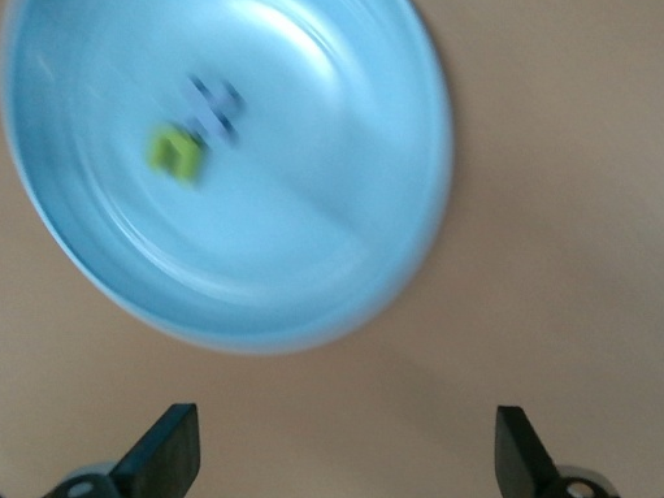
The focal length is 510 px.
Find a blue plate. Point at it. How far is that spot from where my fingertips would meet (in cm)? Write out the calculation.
Where the fingertips would meet: at (346, 434), depth: about 16.4 cm
Blue plate: at (348, 251), depth: about 23.7 cm
Ahead = object depth - fingertip depth = 23.7 - 16.4 = 7.3 cm
Right of the fingertips: about -0.4 cm
Down from the fingertips: about -5.8 cm
Straight-line distance = sqrt(ahead^2 + right^2 + down^2) = sqrt(7.3^2 + (-0.4)^2 + (-5.8)^2) = 9.3 cm
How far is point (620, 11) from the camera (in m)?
0.20
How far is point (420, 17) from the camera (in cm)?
20.8
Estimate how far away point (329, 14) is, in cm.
20.5
